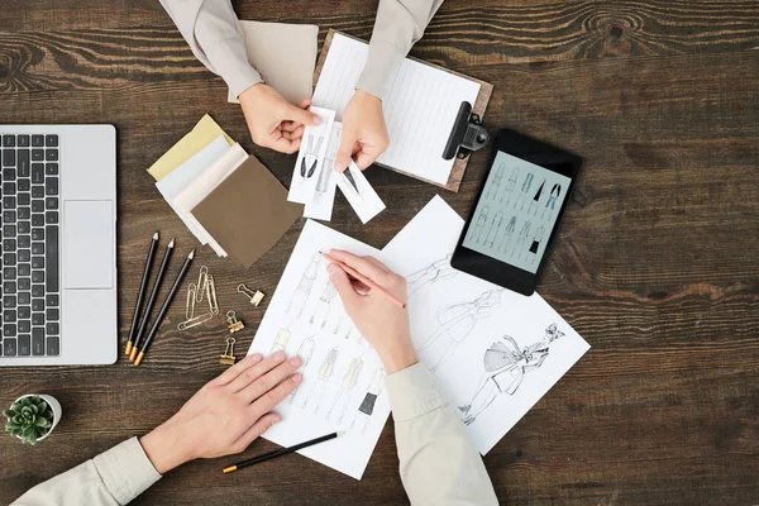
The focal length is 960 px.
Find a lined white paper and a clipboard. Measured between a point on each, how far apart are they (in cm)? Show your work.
Lined white paper: at (401, 106), depth ≈ 131.1 cm
Clipboard: at (458, 125), depth ≈ 129.7 cm
Difference in the image plane ≈ 8.1 cm
Depth difference = 131.1 − 129.7 = 1.4 cm
Straight-line distance = √(difference in the image plane² + depth difference²) = √(8.1² + 1.4²) = 8.2 cm
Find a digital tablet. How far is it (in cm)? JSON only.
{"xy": [516, 213], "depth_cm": 131.4}
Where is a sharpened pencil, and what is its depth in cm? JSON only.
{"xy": [142, 292], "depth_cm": 130.0}
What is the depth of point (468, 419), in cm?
131.5
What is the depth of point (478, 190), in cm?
131.4
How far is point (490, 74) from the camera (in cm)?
131.5
